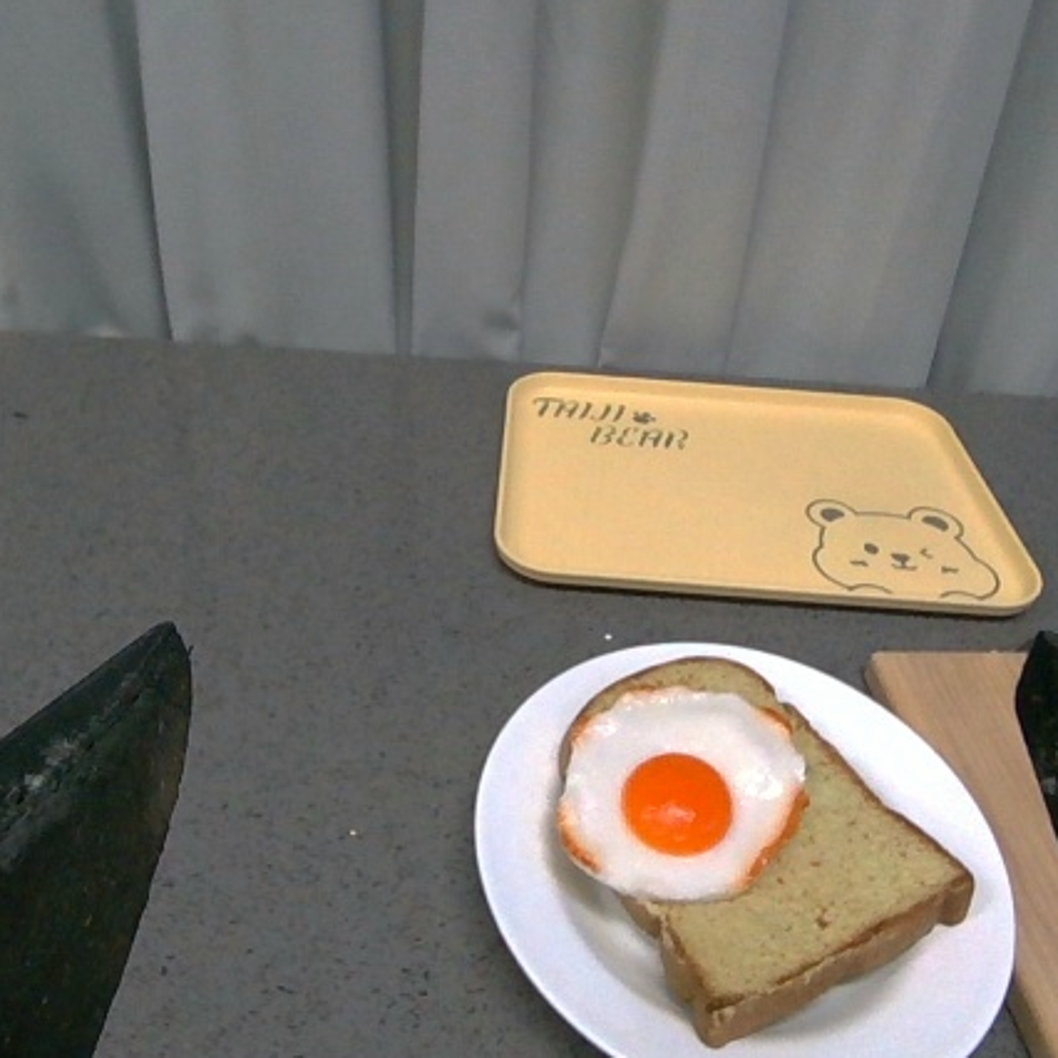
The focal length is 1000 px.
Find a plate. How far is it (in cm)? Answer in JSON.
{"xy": [922, 1007], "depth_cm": 33.5}
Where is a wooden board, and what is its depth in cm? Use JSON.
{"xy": [949, 696], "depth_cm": 47.2}
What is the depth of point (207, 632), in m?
0.498
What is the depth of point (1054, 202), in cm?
68.7
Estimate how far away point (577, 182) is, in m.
0.678
